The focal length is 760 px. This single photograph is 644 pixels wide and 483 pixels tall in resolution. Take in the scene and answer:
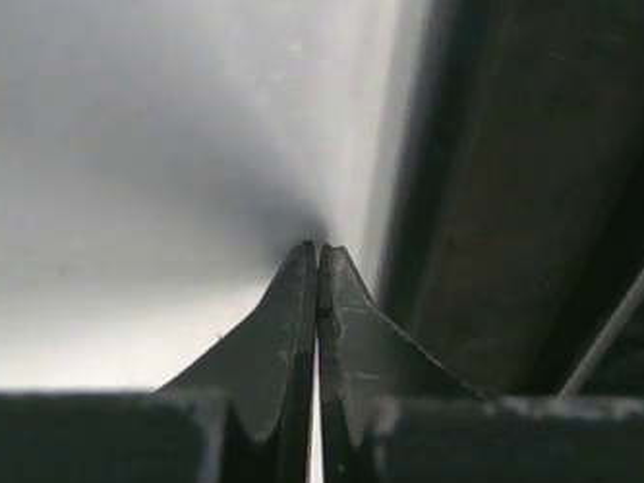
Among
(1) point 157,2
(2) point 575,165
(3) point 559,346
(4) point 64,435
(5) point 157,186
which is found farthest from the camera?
(3) point 559,346

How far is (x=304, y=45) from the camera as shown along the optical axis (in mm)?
121

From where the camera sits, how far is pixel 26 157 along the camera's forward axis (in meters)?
0.117

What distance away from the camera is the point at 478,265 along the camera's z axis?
16.0 centimetres

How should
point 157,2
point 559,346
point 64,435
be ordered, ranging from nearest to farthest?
point 64,435 → point 157,2 → point 559,346

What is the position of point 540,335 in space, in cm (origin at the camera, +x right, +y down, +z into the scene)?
(5.3, 2.3, 18.7)

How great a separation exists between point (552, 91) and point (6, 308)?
10.5cm

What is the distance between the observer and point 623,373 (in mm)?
187

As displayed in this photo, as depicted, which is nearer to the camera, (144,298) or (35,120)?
(35,120)

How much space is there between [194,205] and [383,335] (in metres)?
0.050

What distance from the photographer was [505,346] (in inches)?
7.27

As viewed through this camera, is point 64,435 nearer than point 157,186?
Yes

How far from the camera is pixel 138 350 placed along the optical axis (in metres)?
0.154

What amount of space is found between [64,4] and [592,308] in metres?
0.136

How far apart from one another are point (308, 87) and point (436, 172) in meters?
0.031

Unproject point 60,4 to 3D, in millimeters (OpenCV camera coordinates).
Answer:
(-37, -33, 103)

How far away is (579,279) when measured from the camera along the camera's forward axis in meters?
0.175

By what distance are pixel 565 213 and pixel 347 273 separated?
0.058 metres

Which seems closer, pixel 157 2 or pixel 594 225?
pixel 157 2

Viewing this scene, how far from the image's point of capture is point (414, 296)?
0.160m

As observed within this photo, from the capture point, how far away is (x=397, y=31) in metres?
0.125

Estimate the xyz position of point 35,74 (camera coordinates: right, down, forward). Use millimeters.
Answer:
(-42, -24, 108)

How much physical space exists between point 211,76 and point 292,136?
2.0 cm
